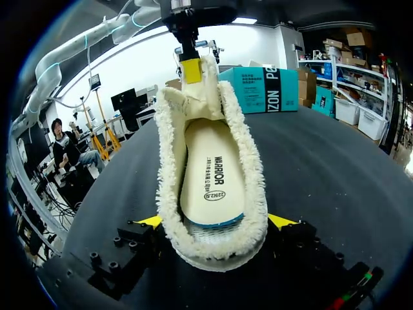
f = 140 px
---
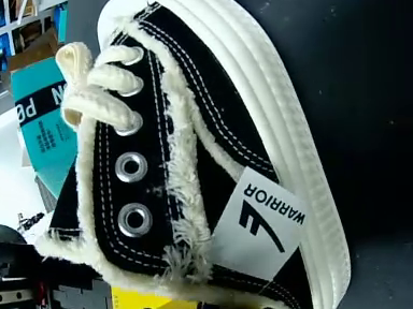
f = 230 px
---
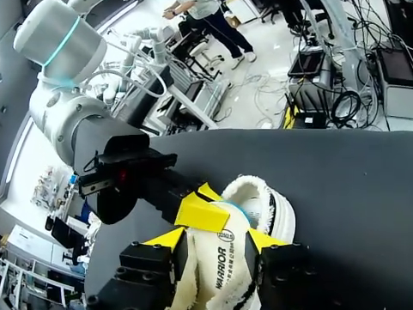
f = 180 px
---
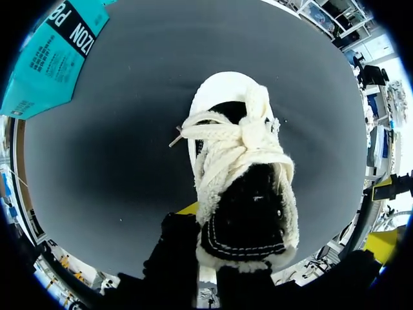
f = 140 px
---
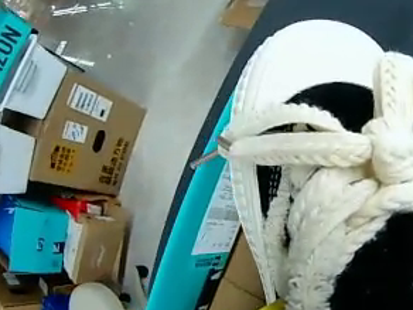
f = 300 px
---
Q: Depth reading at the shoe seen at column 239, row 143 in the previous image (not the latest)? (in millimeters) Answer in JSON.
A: {"answer_mm": 84}
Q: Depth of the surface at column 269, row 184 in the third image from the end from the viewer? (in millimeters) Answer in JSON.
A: {"answer_mm": 198}
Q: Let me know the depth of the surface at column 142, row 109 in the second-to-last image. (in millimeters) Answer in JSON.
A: {"answer_mm": 150}
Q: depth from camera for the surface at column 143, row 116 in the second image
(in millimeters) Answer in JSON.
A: {"answer_mm": 84}
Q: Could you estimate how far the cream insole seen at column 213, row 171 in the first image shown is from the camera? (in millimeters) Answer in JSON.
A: {"answer_mm": 109}
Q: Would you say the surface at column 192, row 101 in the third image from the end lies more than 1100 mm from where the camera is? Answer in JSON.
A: {"answer": true}
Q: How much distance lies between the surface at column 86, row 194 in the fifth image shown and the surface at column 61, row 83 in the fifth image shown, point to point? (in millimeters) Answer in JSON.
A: {"answer_mm": 577}
